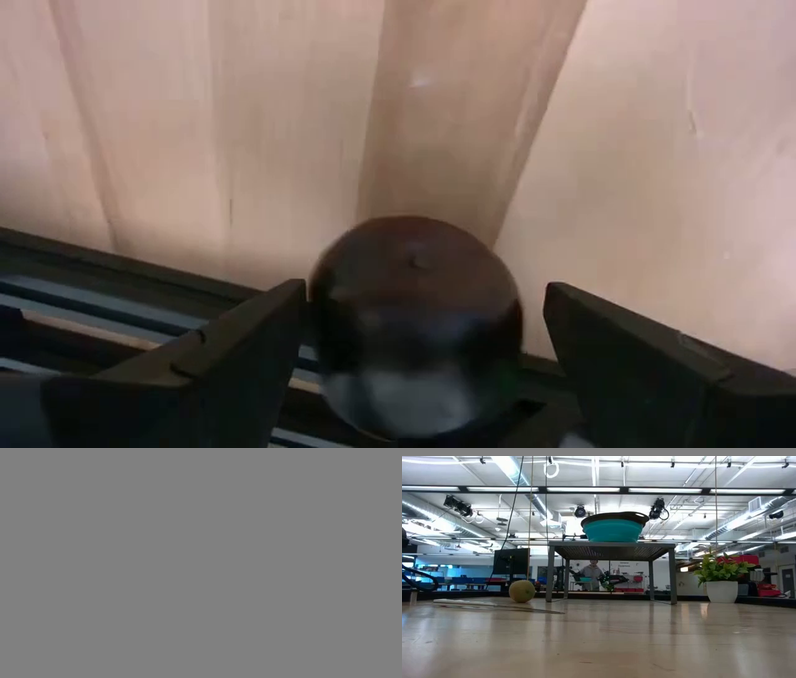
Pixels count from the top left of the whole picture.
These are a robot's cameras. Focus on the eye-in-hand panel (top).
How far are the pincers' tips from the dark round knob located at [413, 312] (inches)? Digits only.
0.6
